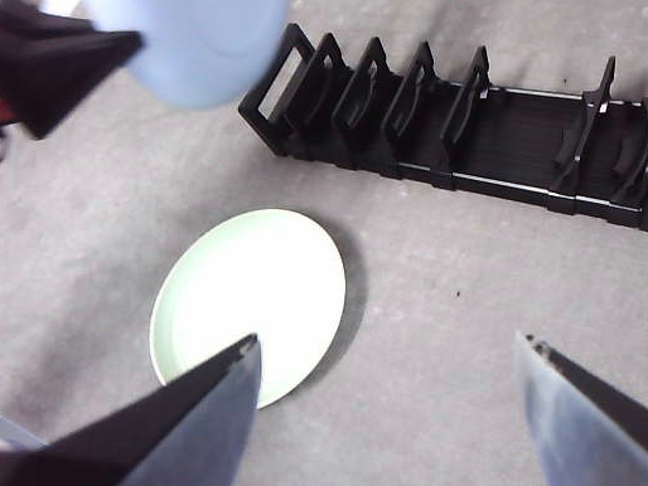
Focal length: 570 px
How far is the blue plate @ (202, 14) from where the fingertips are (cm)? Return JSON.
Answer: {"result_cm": 31.6}
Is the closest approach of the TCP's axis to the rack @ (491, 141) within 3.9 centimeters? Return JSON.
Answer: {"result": false}
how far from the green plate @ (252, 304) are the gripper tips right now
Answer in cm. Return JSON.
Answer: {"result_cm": 43.8}
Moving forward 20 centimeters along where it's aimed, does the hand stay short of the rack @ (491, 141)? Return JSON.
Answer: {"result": true}
